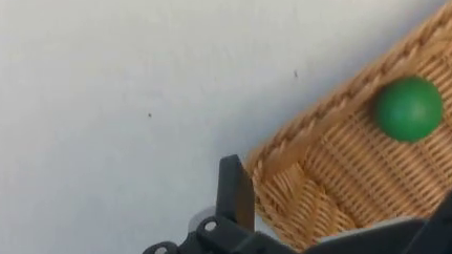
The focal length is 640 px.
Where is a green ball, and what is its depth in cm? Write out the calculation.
Position in the image: (409, 105)
Edge pixels: (374, 109), (442, 109)
Span in the image = 442 - 374 = 68 px
Physical span ≈ 4.2 cm
Depth = focal length × physical span / span in the image = 640 × 4.2 / 68 = 39.5 cm
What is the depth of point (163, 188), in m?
0.514
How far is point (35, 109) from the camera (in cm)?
48.8
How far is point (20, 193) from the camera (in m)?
0.533
